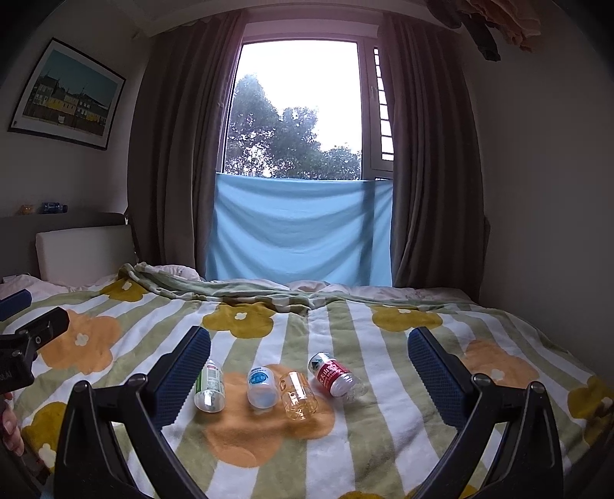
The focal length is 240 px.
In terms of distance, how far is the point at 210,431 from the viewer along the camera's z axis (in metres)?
0.304

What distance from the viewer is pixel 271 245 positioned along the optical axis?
1352 millimetres

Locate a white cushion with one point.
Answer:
(83, 252)

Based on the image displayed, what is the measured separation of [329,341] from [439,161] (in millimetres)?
1095

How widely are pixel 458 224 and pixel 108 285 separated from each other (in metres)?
1.757

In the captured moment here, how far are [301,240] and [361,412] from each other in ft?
3.485

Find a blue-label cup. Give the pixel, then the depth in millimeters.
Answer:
[262, 389], 392 millimeters

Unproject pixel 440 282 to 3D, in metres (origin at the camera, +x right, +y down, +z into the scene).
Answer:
(0.755, 0.114, 1.191)

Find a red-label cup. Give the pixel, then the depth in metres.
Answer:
[336, 375], 0.423 metres

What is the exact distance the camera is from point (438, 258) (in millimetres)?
1156

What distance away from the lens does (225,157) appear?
1.298 m

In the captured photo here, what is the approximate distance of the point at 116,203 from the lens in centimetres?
105.1

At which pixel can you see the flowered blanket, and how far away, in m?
[344, 441], 0.306 m

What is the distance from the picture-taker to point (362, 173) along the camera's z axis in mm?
1301

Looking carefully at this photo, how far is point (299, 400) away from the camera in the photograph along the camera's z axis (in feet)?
1.180

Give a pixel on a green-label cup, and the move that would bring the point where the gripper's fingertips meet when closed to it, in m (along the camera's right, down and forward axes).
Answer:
[210,388], offset (-0.176, 0.191, 0.229)

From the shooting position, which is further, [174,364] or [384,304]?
[384,304]

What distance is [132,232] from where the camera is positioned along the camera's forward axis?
1.118 m

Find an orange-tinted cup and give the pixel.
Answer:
(296, 395)

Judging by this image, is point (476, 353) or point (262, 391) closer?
point (262, 391)

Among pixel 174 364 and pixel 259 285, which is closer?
pixel 174 364

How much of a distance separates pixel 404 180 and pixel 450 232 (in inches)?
15.30

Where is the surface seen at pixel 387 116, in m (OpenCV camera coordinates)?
(0.491, -0.907, 1.206)
